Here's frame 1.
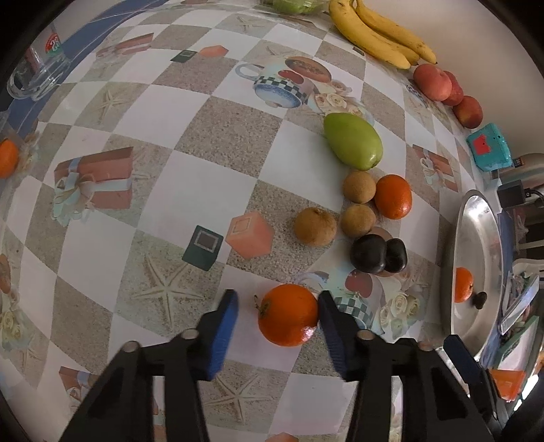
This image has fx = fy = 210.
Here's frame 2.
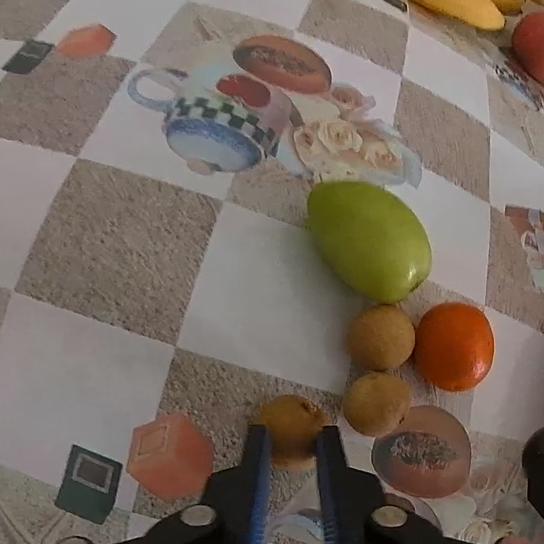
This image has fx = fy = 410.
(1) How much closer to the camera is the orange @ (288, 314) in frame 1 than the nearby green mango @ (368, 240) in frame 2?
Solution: 35 mm
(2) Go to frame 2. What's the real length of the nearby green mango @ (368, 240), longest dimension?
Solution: About 53 mm
